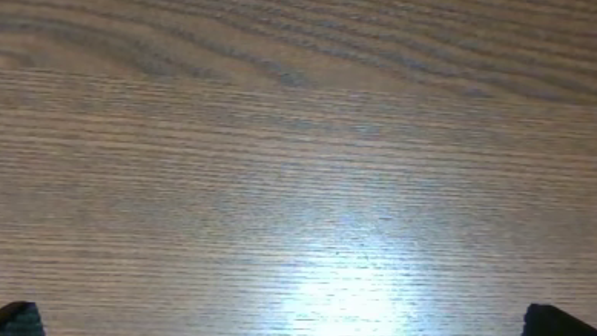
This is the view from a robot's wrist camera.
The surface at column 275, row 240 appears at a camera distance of 206 mm.
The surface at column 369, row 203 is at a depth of 207 mm.
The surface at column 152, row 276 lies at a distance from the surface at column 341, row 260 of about 78 mm.
